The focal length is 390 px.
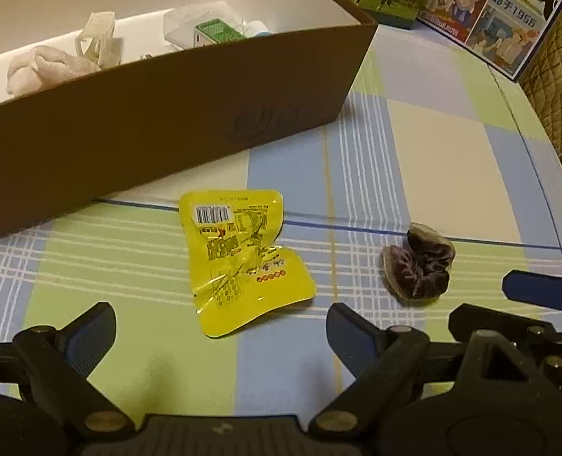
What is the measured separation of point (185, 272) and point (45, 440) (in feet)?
0.733

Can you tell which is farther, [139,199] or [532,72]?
[532,72]

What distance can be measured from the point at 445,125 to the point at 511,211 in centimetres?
12.5

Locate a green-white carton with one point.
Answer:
(213, 32)

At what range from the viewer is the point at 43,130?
7.55 inches

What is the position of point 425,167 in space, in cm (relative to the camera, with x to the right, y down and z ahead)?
(14.8, -6.0, 37.8)

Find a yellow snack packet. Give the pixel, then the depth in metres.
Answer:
(245, 260), 0.263 metres

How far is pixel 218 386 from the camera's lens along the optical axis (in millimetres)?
235

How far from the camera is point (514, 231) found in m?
0.367

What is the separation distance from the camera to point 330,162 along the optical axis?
0.351m

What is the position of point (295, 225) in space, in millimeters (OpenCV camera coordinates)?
(11, -2, 309)

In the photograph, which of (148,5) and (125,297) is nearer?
(125,297)

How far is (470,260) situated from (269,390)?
21.6cm

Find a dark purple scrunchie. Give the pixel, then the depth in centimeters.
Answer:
(419,267), 28.8 centimeters

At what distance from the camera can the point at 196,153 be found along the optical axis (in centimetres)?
29.9

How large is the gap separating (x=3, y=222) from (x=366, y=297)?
0.902 feet

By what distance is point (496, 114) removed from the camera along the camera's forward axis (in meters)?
0.469

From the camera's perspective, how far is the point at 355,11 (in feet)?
0.955

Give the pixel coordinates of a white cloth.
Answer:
[47, 68]

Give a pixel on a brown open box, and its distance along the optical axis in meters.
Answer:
(148, 125), 0.243 meters

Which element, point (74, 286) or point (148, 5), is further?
point (148, 5)

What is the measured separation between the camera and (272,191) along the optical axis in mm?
310
